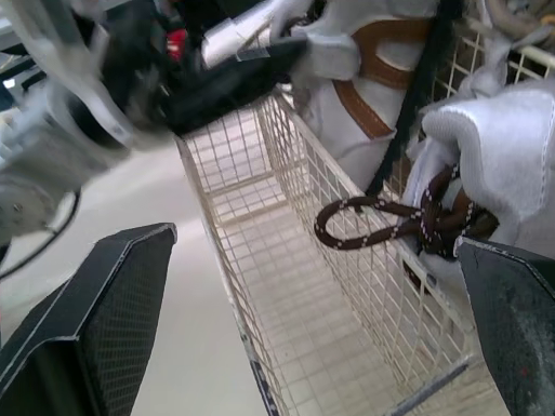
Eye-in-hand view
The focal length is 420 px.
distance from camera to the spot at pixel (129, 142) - 232 mm
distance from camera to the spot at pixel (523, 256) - 78 mm
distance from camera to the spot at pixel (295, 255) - 328 mm
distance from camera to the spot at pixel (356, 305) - 276 mm
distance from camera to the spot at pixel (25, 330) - 62 mm
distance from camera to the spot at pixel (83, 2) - 201 mm
